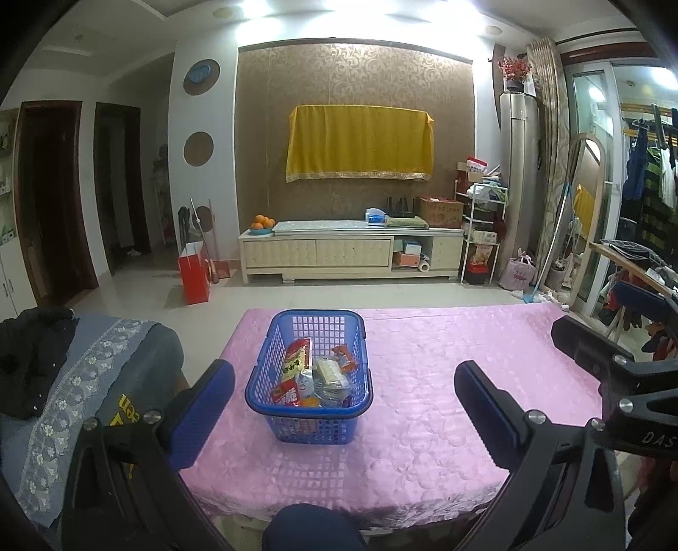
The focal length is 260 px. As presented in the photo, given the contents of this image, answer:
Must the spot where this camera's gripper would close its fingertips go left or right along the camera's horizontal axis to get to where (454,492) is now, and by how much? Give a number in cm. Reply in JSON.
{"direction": "right", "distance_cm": 16.8}

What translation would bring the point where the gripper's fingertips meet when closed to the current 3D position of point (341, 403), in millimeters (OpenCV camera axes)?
(-3, 165, 272)

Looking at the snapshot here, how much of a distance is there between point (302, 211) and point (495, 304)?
1673 millimetres

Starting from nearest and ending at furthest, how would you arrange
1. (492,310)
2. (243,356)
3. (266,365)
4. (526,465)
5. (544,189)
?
(526,465)
(266,365)
(243,356)
(492,310)
(544,189)

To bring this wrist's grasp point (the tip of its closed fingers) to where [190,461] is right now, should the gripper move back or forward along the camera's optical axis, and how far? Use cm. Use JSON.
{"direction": "back", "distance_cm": 6.9}

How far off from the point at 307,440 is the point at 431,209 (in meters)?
1.828

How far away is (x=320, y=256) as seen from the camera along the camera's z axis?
1.856m

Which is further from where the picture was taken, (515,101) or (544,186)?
(544,186)

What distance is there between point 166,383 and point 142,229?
120.69 inches

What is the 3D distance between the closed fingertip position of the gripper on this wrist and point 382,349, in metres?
0.501

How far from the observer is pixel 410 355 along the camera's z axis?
0.584 metres

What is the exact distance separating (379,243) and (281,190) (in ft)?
2.956

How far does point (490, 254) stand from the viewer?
73.99 inches

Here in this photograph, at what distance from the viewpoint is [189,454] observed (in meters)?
0.062

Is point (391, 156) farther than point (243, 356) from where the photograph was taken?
Yes

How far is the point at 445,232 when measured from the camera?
72.12 inches

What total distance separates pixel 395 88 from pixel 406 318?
1.937 m

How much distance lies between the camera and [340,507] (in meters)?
0.265

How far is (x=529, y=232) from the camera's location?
5.905 feet

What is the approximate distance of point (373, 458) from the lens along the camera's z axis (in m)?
0.345

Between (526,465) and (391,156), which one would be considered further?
(391,156)

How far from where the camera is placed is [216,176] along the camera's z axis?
1.836m

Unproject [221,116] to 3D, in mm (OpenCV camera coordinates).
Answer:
(-990, -1365, 1624)

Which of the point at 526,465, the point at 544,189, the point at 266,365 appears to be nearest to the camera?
the point at 526,465

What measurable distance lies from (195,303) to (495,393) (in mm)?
1898

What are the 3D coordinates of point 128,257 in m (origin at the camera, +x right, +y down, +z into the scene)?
(-2.848, -0.356, 2.554)

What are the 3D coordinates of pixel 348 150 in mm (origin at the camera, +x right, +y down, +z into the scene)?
(40, -1014, 1798)
